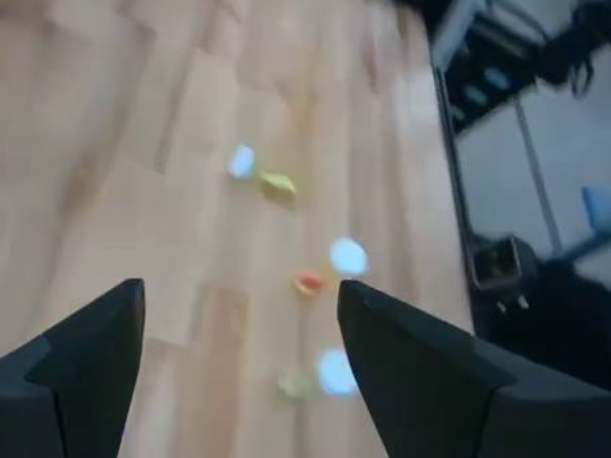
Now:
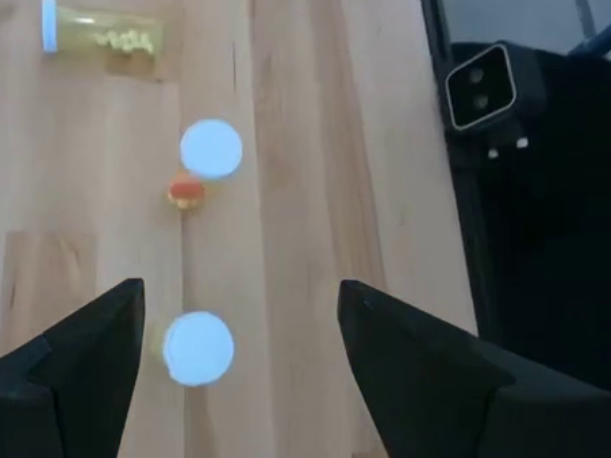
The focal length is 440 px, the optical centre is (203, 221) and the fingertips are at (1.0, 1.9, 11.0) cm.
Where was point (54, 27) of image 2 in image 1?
[245, 165]
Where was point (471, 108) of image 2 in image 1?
[489, 274]
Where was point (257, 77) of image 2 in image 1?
[351, 219]
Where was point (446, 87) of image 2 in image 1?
[471, 258]
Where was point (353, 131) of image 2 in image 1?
[409, 271]
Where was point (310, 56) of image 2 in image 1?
[383, 215]
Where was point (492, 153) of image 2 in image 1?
[502, 309]
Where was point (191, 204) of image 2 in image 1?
[310, 292]
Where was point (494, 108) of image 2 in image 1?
[505, 278]
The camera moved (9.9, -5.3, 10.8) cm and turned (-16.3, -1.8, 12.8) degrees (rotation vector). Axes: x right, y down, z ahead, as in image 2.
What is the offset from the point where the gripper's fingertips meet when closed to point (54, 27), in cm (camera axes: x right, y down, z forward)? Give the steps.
In image 1: (245, 165)
Lens distortion: small
With the camera's turn undone = (245, 165) rotated by (16.3, 1.8, -12.8) degrees = (234, 19)
Shift in x = 234 - 54 = 180 px
Pixels from centre = 234 - 203 = 31 px
Depth = (focal length * move right - pixels from centre * move ahead) / shift = (440 * 9.9 - 31 * 10.8) / 180 = (4356 - 334.8) / 180 = 4021.2 / 180 = 22.3 cm
Right of the camera = (x - centre x) * depth / focal length = (54 - 203) * 22.3 / 440 = -7.6 cm
Down from the camera = (y - centre y) * depth / focal length = (27 - 221) * 22.3 / 440 = -9.8 cm
From the fingertips = (right, down, depth) - fingertips = (-7.6, -9.8, 22.3) - (1.0, 1.9, 11.0) = (-8.6, -11.7, 11.3) cm
Is that point where the fingertips would close? no
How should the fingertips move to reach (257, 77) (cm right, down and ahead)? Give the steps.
In image 1: (351, 219)
Lens distortion: small
With the camera's turn undone = (351, 219) rotated by (16.3, 1.8, -12.8) degrees = (356, 53)
Shift in x = 356 - 257 = 99 px
Pixels from centre = 356 - 203 = 153 px
Depth = (focal length * move right - pixels from centre * move ahead) / shift = (440 * 9.9 - 153 * 10.8) / 99 = (4356 - 1652.4) / 99 = 2703.6 / 99 = 27.3 cm
Right of the camera = (x - centre x) * depth / focal length = (257 - 203) * 27.3 / 440 = 3.4 cm
Down from the camera = (y - centre y) * depth / focal length = (77 - 221) * 27.3 / 440 = -8.9 cm
From the fingertips = (right, down, depth) - fingertips = (3.4, -8.9, 27.3) - (1.0, 1.9, 11.0) = (2.4, -10.8, 16.3) cm
Is that point where the fingertips would close? no
